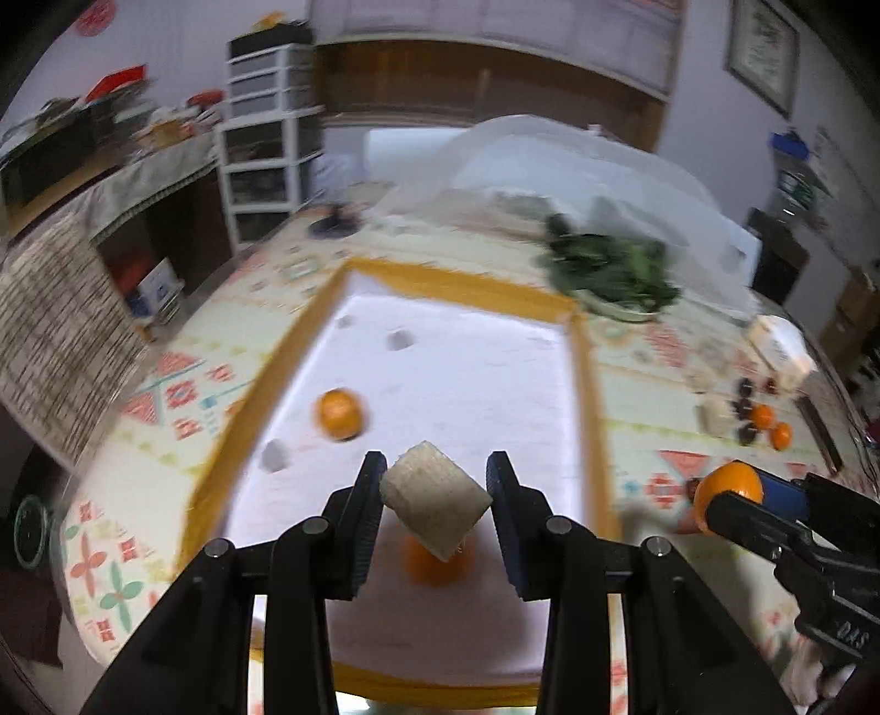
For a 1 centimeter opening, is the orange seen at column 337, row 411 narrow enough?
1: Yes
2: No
2
